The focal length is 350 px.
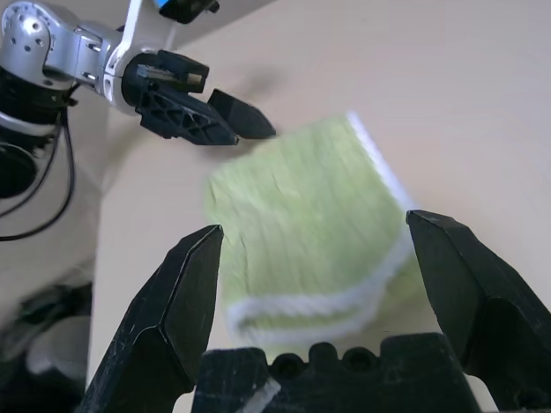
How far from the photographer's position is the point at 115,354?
69mm

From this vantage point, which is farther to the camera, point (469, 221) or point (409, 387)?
point (469, 221)

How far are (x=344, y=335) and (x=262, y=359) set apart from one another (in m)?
0.14

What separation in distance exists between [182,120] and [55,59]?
135 millimetres

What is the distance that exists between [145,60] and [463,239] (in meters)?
0.29

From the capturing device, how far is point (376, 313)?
0.19 m

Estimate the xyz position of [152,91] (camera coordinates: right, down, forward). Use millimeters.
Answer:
(-101, -94, 281)

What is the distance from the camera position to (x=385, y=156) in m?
0.29

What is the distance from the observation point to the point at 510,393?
0.239ft

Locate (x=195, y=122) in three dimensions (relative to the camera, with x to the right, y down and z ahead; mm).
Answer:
(-65, -67, 278)

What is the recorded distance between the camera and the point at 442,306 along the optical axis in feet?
0.32

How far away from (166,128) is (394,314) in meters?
0.23

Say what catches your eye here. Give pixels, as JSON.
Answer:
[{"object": "towel", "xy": [302, 206]}]

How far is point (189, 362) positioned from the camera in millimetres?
83

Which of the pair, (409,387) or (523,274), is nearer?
(409,387)

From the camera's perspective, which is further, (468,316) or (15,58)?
(15,58)

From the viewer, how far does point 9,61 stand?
29.8 centimetres

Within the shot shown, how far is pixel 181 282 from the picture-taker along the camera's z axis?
87mm
